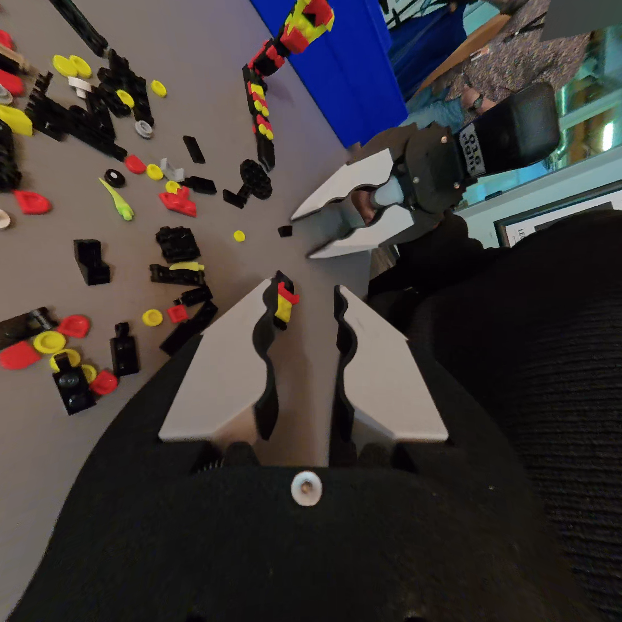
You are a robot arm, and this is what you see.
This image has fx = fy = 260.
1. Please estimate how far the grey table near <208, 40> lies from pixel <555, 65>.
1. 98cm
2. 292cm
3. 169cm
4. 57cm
3. 169cm
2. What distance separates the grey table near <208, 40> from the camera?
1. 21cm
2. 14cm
1. 21cm
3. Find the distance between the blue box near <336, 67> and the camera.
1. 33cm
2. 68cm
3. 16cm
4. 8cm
1. 33cm
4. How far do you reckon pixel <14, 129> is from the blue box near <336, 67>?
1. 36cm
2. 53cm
1. 36cm
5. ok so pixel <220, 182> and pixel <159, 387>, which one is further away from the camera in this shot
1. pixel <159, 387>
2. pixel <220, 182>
2. pixel <220, 182>
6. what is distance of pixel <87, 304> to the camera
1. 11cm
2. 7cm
1. 11cm
